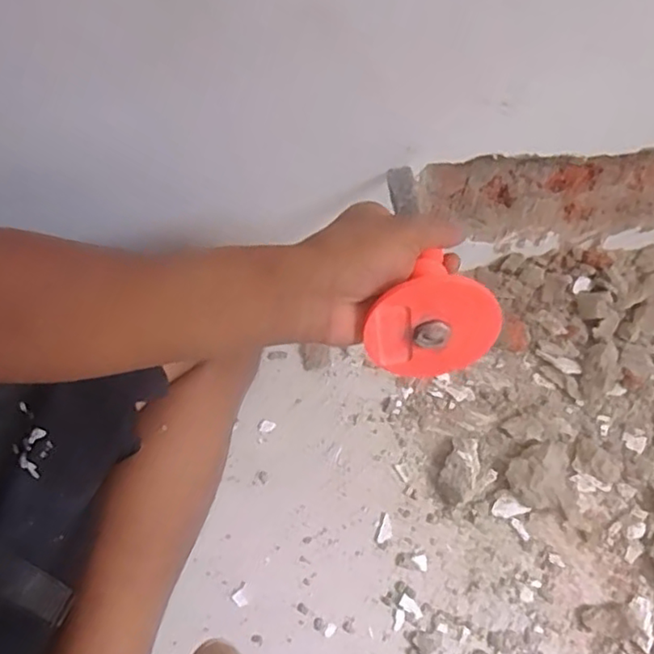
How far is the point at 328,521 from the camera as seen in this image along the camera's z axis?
54.7 centimetres

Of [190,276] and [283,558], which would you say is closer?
[190,276]

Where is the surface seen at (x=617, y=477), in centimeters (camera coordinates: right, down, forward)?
(26.1, 13.6, 57.7)

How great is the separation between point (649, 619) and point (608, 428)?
0.544 feet

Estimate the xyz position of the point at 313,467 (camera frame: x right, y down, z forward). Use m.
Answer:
(-0.013, 0.128, 0.568)

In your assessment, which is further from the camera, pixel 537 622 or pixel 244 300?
pixel 537 622

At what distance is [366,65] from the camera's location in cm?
44.5

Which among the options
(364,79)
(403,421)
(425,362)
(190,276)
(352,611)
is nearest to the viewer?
(190,276)

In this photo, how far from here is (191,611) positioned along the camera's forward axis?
0.508 m

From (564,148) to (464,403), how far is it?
24.1cm

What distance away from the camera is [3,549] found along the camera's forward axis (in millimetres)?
386

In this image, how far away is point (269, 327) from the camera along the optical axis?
36.0 centimetres

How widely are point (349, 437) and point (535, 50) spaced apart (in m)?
0.345

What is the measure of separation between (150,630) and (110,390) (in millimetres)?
190

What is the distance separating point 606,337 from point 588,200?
133 mm

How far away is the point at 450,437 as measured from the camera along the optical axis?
586 millimetres

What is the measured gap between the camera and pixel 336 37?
43.5cm

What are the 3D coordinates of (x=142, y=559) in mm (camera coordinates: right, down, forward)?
(-139, 176, 463)

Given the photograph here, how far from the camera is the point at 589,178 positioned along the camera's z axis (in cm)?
61.2

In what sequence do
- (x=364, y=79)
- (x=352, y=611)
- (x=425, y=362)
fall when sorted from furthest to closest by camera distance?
(x=352, y=611) > (x=364, y=79) > (x=425, y=362)

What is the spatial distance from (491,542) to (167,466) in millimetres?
289

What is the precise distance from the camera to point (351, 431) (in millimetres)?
586
